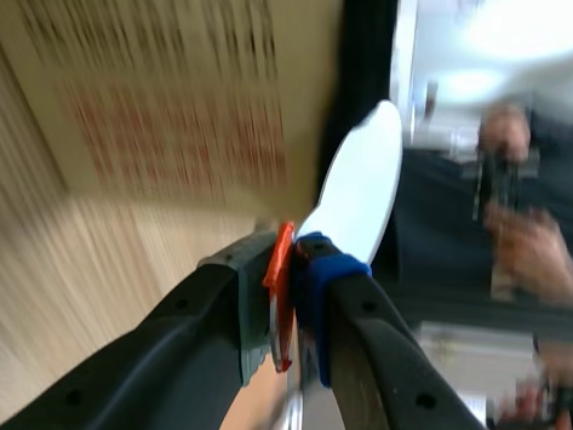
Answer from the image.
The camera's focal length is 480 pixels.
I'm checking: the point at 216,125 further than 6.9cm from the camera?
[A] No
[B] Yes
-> B
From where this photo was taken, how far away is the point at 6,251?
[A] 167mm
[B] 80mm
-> A
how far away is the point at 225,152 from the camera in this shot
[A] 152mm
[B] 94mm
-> A
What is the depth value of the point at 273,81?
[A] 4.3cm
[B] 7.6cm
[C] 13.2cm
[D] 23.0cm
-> C
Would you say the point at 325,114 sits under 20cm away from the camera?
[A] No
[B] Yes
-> B
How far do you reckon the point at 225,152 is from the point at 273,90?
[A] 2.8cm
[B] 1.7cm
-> A
